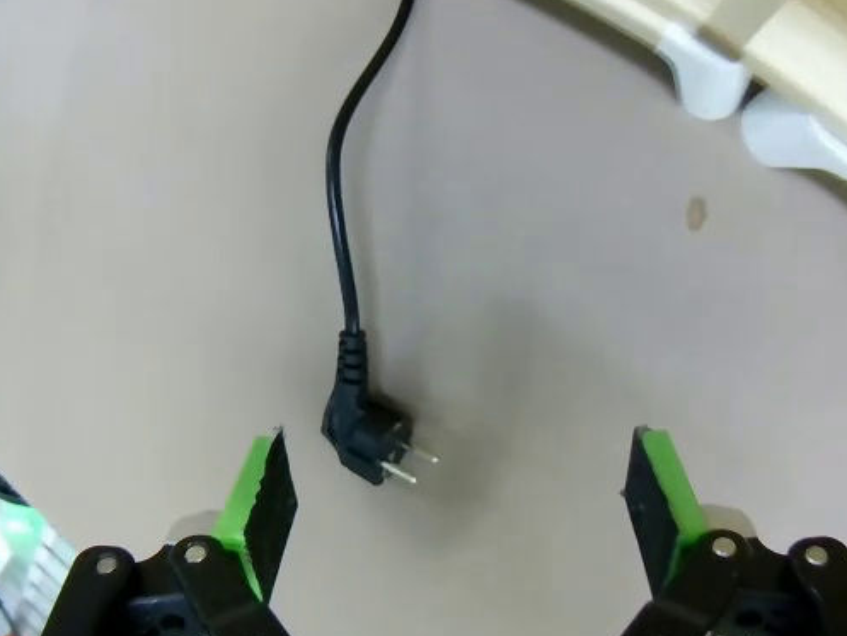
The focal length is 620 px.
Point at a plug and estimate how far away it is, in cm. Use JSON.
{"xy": [368, 433], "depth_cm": 26.1}
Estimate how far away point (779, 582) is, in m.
0.084
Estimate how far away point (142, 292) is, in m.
0.306
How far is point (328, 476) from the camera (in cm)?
29.2
